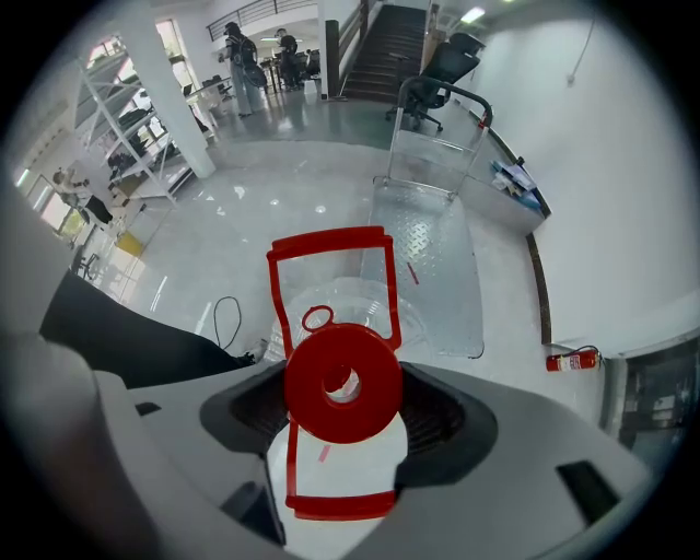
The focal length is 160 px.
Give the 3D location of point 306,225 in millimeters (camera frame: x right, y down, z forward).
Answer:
(-293, -379, 1084)

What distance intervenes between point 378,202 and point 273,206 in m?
0.80

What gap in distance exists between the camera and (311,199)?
3.873ft

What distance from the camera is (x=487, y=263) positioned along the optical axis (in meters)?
1.03

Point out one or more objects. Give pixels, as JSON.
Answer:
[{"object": "cable", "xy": [224, 318]}, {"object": "red cap", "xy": [341, 383]}]

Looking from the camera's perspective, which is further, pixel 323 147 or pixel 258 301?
pixel 323 147

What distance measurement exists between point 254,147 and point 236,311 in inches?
60.20

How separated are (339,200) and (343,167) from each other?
36.8 centimetres

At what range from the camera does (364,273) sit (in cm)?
76.6

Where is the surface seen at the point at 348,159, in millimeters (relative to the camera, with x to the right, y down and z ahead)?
(-10, -1002, 1180)

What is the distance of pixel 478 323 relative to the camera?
682 mm

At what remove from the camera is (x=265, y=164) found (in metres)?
1.36

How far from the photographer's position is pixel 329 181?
4.170 feet

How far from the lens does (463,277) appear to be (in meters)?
0.77

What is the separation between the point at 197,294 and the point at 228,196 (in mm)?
945

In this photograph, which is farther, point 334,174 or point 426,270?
point 334,174

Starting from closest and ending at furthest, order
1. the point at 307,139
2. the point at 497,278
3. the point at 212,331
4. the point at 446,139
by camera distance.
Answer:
the point at 446,139
the point at 212,331
the point at 497,278
the point at 307,139

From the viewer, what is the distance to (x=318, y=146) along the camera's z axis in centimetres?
112.9
